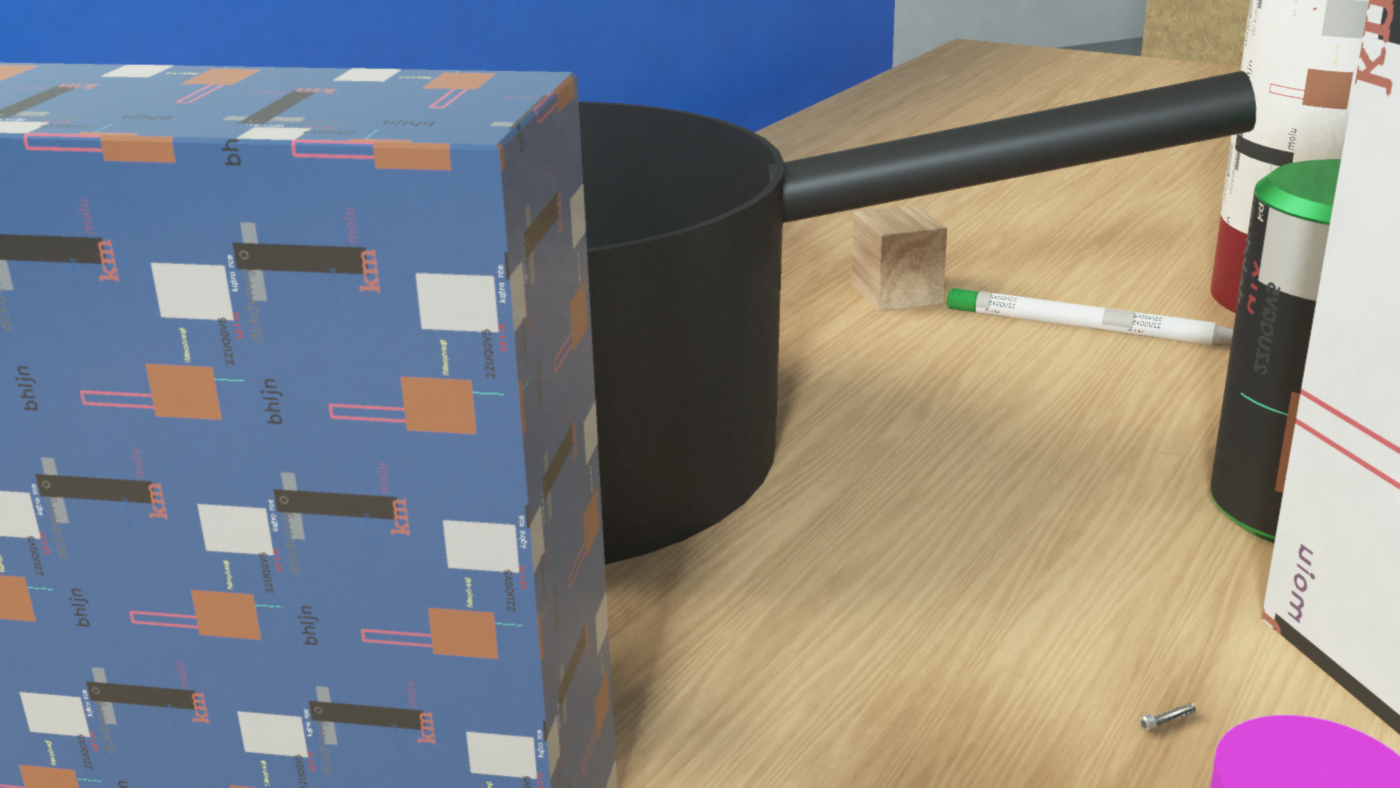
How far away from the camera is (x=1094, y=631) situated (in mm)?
457

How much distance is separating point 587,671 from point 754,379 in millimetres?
194

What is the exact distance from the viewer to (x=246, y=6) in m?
0.694

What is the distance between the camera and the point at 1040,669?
44.0 cm

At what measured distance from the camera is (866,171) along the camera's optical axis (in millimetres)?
521

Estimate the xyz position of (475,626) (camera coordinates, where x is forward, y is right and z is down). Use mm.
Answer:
(300, -47, 48)

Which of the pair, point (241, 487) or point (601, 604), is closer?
point (241, 487)

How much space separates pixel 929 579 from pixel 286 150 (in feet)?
0.956

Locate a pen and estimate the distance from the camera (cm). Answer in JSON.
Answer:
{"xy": [1089, 317], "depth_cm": 67.2}

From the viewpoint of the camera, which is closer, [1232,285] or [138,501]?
[138,501]

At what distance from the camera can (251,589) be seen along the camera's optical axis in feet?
1.001

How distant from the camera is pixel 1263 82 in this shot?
0.647m

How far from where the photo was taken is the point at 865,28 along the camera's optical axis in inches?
49.86

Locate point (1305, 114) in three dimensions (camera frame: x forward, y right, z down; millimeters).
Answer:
(635, 265, -123)

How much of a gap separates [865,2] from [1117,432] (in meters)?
0.763

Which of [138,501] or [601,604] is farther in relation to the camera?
[601,604]

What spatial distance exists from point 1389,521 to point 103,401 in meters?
0.330

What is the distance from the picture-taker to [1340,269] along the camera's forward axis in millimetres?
403
